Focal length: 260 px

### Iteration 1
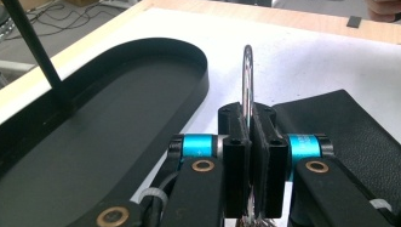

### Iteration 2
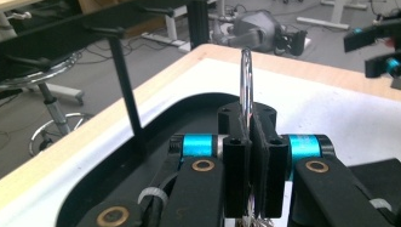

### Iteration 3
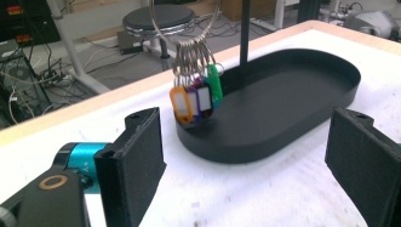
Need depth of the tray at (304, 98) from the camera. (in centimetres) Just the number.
38.1
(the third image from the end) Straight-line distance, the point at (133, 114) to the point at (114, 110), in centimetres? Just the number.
2.6
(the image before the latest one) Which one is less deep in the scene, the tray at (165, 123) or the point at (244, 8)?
tray at (165, 123)
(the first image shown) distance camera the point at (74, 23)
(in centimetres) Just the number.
207.3
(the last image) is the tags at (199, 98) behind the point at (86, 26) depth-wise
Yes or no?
No.
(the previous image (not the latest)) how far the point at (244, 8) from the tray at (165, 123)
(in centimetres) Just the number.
270.7
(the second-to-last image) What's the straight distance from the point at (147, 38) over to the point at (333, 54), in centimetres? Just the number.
159.0
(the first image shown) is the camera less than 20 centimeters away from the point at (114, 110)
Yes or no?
No.
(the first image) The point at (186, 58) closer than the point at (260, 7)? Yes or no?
Yes.
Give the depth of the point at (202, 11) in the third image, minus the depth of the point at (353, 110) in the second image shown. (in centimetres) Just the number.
234.3
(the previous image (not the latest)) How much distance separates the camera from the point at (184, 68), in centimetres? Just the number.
59.9
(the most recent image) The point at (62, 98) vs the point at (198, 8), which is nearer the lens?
point at (62, 98)
